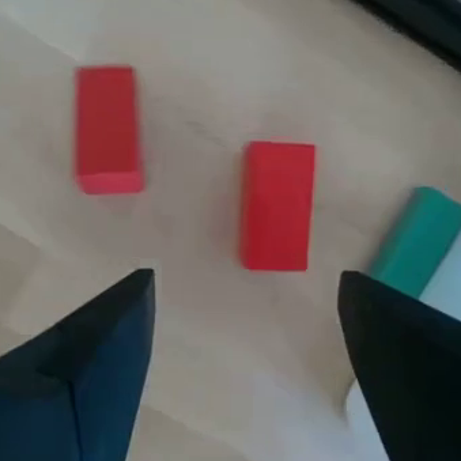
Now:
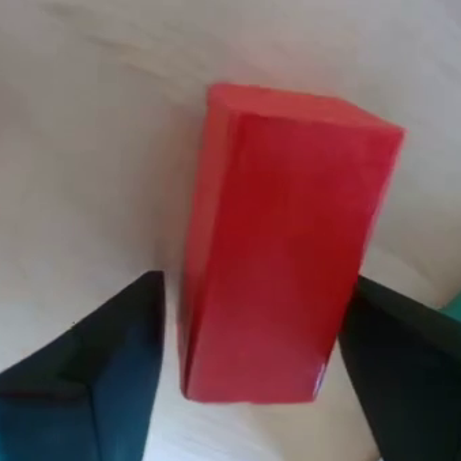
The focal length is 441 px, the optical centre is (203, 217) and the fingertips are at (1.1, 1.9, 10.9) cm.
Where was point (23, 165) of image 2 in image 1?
[171, 185]
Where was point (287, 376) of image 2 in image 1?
[294, 253]
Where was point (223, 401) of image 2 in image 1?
[261, 269]
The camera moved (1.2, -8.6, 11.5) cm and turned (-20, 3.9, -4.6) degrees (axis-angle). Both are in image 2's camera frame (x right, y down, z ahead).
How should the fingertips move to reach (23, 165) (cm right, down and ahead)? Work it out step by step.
Same point in image 1: (171, 185)
Lens distortion: small
Without the rotation = (171, 185) rotated by (20, -3.9, 4.6) degrees = (145, 14)
Shift in y = 14 − 165 = -151 px
Pixels from centre = 14 − 217 = -203 px
Depth = (focal length × move down − pixels from centre × move ahead) ÷ shift = (441 × (-8.6) − (-203) × 11.5) ÷ (-151) = (-3792.6 − (-2334.5)) ÷ (-151) = -1458.1 ÷ (-151) = 9.7 cm
Right of the camera = (x − centre x) × depth ÷ focal length = (23 − 203) × 9.7 ÷ 441 = -4.0 cm
Down from the camera = (y − centre y) × depth ÷ focal length = (165 − 217) × 9.7 ÷ 441 = -1.1 cm
Offset = (right, down, depth) − fingertips = (-4.0, -1.1, 9.7) − (1.1, 1.9, 10.9) = (-5.1, -3.0, -1.2) cm
Between the fingers? no
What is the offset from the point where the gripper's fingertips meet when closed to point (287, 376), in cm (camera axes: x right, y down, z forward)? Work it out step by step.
Same point in image 1: (294, 253)
Lens distortion: small
Without the rotation = (294, 253) rotated by (20, -3.9, 4.6) degrees = (268, 103)
Shift in y = 103 − 376 = -273 px
Pixels from centre = 103 − 217 = -114 px
Depth = (focal length × move down − pixels from centre × move ahead) ÷ shift = (441 × (-8.6) − (-114) × 11.5) ÷ (-273) = (-3792.6 − (-1311)) ÷ (-273) = -2481.6 ÷ (-273) = 9.1 cm
Right of the camera = (x − centre x) × depth ÷ focal length = (287 − 203) × 9.1 ÷ 441 = 1.7 cm
Down from the camera = (y − centre y) × depth ÷ focal length = (376 − 217) × 9.1 ÷ 441 = 3.3 cm
Offset = (right, down, depth) − fingertips = (1.7, 3.3, 9.1) − (1.1, 1.9, 10.9) = (0.6, 1.4, -1.8) cm
Between the fingers? yes
